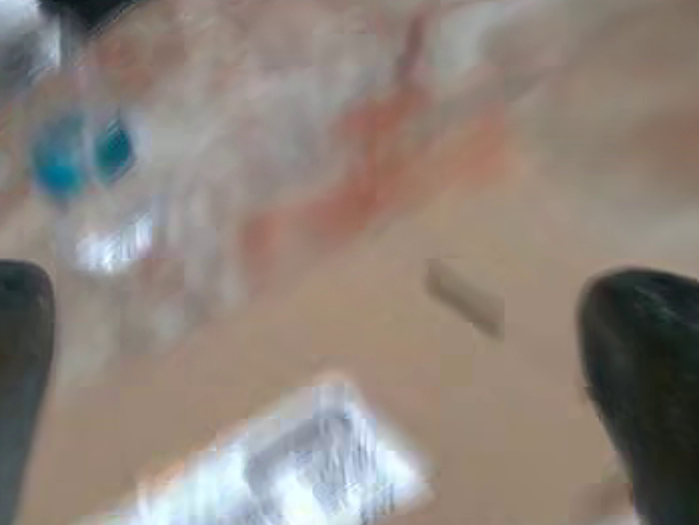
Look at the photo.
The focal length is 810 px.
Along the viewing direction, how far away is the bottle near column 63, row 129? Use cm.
34.5 cm
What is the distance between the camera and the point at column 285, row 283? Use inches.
12.4 in
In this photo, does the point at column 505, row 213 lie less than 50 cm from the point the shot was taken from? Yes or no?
Yes
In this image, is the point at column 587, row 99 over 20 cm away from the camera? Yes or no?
Yes
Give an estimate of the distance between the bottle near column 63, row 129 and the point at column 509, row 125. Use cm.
20.6 cm
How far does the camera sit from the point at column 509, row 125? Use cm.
39.6 cm
